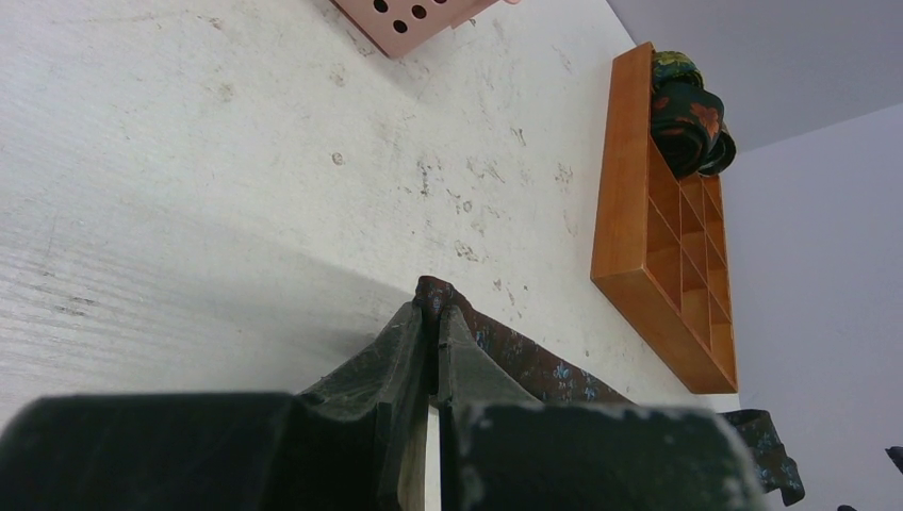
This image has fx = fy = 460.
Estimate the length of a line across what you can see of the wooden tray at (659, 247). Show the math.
True size ≈ 38.0 cm
Edges: (641, 46), (667, 364)
Size in the image = √((667 − 641)² + (364 − 46)²) = 319 px
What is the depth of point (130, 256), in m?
0.159
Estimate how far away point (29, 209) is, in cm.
14.2
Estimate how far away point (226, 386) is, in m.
0.174
